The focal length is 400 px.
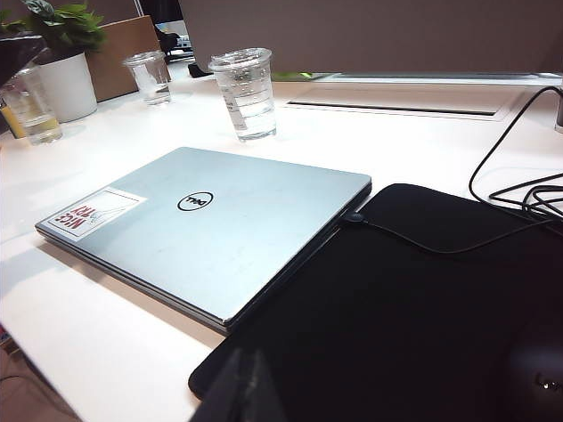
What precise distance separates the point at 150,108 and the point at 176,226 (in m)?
0.618

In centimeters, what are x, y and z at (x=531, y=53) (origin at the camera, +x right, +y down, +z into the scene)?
(36.4, -22.9, 58.6)

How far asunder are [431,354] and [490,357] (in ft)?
0.107

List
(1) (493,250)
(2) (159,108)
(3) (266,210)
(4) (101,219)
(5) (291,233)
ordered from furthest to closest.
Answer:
(2) (159,108), (4) (101,219), (3) (266,210), (5) (291,233), (1) (493,250)

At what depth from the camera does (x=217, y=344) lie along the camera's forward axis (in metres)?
0.292

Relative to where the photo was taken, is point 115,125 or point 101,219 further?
point 115,125

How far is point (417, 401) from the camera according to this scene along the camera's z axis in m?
0.222

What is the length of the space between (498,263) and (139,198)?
37.9 cm

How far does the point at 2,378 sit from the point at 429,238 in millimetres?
1455

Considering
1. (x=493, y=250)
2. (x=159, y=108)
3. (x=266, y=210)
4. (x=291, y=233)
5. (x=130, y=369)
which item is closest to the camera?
(x=130, y=369)

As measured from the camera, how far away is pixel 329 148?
55.5cm

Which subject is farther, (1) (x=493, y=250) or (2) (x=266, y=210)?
(2) (x=266, y=210)

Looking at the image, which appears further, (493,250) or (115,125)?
(115,125)

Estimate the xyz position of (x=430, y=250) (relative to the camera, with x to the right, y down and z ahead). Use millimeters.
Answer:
(120, 32, 324)

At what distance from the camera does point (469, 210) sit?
1.189 feet

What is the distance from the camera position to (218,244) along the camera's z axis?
368mm

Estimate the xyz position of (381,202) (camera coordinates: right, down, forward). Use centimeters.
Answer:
(9.9, -0.8, 40.0)

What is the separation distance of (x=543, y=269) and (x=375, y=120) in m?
0.372

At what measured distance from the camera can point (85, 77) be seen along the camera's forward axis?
3.112 ft

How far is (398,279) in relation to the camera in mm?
304

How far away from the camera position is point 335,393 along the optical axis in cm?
23.5

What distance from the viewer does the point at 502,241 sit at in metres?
0.320

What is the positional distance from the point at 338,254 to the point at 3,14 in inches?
34.50
